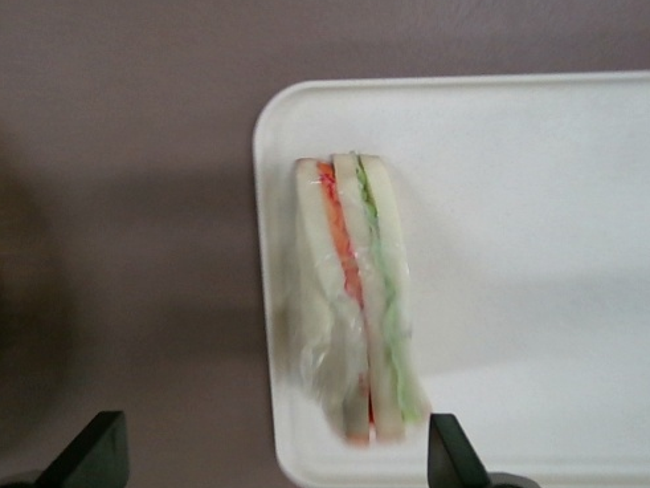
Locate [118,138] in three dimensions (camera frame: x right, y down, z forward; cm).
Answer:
(-11.9, -6.1, 29.6)

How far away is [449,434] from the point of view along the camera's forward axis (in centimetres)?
13.0

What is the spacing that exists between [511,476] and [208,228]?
0.858ft

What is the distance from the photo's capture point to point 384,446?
1.147ft

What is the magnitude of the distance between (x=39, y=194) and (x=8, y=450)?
0.20 meters

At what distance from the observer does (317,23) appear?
0.28 meters

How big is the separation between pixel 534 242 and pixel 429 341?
8.7cm

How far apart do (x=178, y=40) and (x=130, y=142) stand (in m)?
0.06

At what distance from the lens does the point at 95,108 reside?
0.957ft

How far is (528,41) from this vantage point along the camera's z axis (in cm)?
27.3

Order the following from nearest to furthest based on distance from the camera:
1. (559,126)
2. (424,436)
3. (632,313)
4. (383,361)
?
(383,361), (559,126), (632,313), (424,436)

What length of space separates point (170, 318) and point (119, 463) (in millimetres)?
192

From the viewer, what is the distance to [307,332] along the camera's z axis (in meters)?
0.28

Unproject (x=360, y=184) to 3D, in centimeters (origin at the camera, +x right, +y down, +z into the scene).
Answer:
(2.0, -3.2, 28.5)

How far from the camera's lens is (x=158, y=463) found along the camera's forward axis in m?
0.36

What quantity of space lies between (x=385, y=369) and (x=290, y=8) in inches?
7.58

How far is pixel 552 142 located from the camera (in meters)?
0.29

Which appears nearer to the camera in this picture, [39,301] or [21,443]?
[39,301]

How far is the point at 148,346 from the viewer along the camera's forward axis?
0.34 m

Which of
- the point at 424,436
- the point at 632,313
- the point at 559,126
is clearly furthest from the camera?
the point at 424,436

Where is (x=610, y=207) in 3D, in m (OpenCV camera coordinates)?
(0.164, -0.021, 0.295)

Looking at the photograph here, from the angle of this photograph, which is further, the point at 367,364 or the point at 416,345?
the point at 416,345

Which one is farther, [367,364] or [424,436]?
[424,436]
